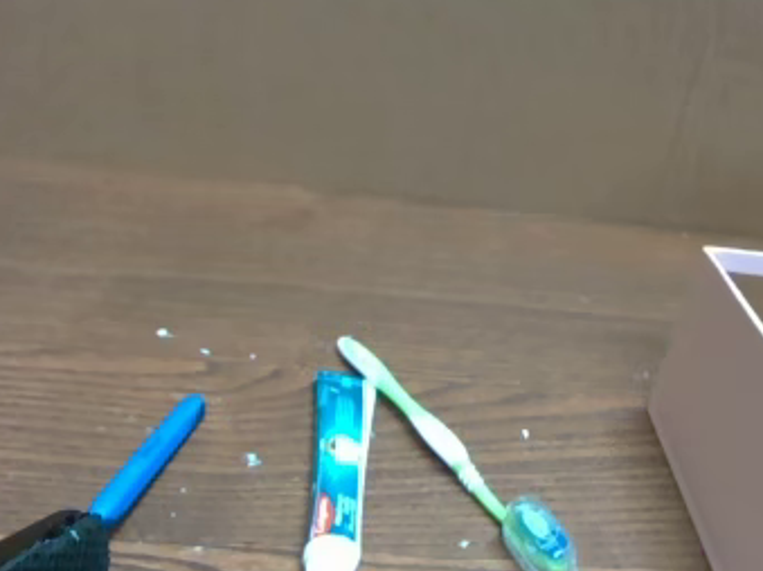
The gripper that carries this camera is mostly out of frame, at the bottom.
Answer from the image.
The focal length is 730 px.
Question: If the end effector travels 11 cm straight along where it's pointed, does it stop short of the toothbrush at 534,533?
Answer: Yes

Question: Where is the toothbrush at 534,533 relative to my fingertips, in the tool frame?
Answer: Right by 3.4 cm, then down by 14.6 cm, then forward by 15.4 cm

